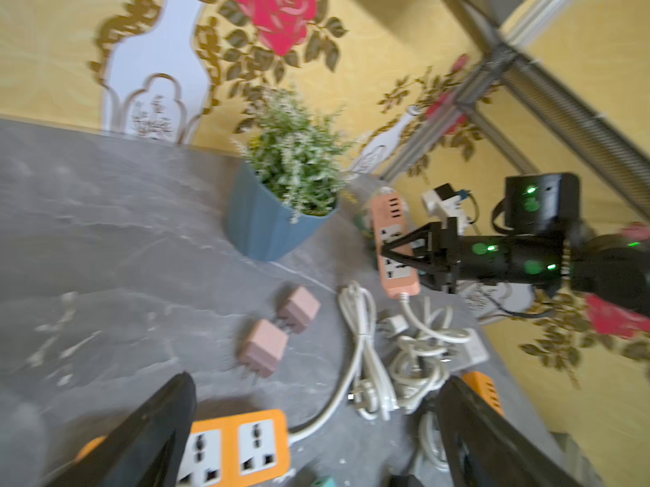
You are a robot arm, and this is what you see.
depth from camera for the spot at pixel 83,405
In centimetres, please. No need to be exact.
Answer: 21 cm
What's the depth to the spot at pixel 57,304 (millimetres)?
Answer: 232 mm
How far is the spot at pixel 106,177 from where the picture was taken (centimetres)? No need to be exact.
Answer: 32 cm
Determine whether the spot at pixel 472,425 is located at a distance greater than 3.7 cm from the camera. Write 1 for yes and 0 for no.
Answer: 1
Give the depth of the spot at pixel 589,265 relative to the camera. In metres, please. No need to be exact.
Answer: 0.26 m
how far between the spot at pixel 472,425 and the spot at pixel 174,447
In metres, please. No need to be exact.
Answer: 0.09 m
